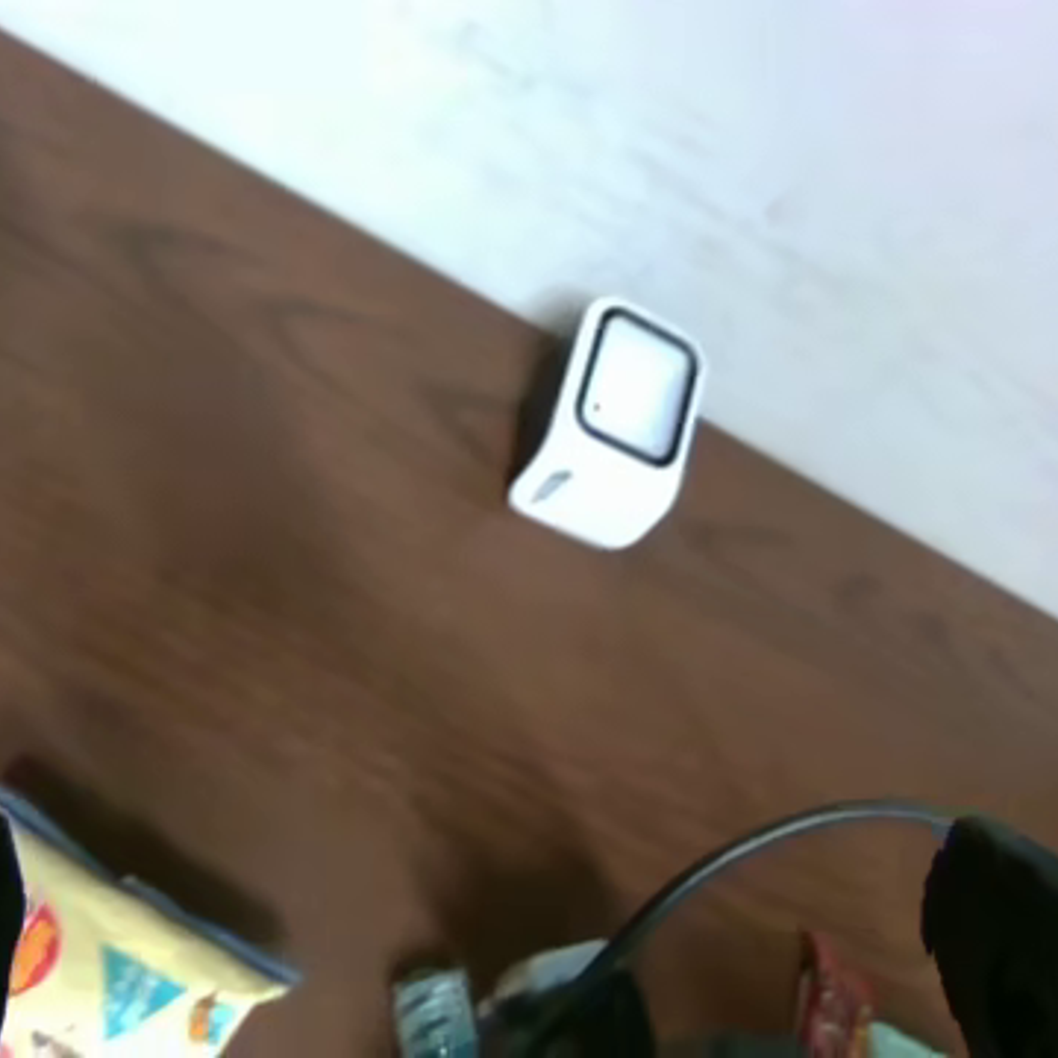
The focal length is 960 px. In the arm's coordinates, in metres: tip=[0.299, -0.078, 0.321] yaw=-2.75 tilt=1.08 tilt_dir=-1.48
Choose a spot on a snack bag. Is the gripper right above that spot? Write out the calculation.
Snack bag: pixel (139, 983)
Spot straight below the gripper: (36, 1021)
Gap right in the image ~ 0.032 m
Gap up in the image ~ 0.014 m
Image right, in the arm's axes = (cos(yaw), sin(yaw)) = (cos(-2.75), sin(-2.75)) = (-0.924, -0.382)
Image up, in the arm's axes = (-sin(yaw), cos(yaw)) = (0.382, -0.924)
Move = gap right * image right + gap up * image up = 0.032 * (-0.924, -0.382) + 0.014 * (0.382, -0.924) = (-0.024, -0.025) m
New position = tip + move = (0.299, -0.078) + (-0.024, -0.025) = (0.275, -0.103) m
Distance to move = sqrt((-0.024)**2 + (-0.025)**2) = 0.035 m
Lined up (within 0.02 m)? 0.035 >= 0.02, so no
